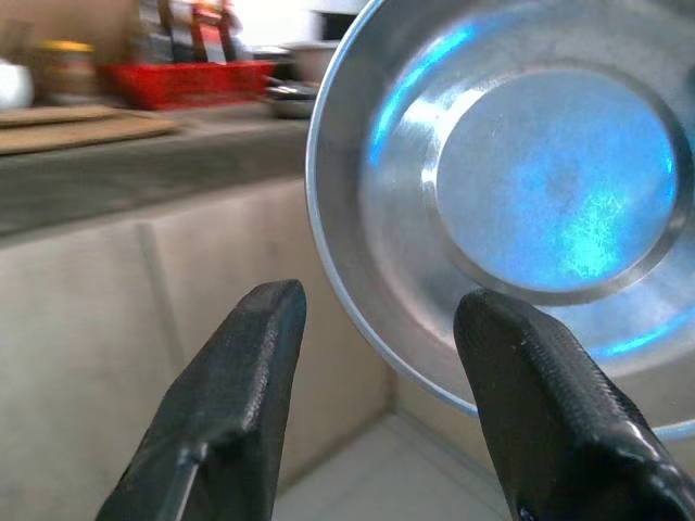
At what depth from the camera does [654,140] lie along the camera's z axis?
0.153m

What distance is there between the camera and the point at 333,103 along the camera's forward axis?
0.159 metres

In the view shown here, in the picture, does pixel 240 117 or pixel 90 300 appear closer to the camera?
pixel 90 300

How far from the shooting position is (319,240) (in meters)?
0.150

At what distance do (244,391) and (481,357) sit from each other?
0.049 meters

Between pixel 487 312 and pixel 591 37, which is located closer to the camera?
pixel 487 312

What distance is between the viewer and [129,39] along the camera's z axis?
2.823 ft

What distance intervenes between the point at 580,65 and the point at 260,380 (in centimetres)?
15.9

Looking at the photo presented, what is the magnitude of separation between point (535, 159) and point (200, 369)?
14.0 centimetres

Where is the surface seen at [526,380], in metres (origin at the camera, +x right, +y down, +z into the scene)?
(0.027, 0.019, 0.069)

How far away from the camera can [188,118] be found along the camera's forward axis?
0.784 meters

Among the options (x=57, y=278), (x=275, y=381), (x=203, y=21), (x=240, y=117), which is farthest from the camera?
(x=203, y=21)

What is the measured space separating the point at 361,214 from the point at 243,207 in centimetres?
52.6

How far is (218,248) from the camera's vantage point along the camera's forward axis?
66.1 centimetres

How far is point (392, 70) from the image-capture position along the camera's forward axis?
0.544ft

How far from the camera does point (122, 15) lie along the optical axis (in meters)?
0.958

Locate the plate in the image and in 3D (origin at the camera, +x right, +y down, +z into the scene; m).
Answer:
(520, 185), at (0.062, -0.027, 0.161)

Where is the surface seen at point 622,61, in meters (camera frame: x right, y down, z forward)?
(0.095, -0.069, 0.154)
